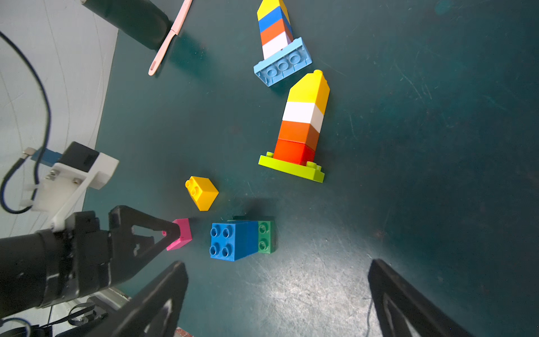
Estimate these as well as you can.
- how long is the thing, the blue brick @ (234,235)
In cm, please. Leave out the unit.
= 4.9
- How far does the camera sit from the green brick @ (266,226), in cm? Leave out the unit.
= 21.0
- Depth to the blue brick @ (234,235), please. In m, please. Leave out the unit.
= 0.184
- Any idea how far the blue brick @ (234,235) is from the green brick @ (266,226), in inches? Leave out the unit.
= 1.6
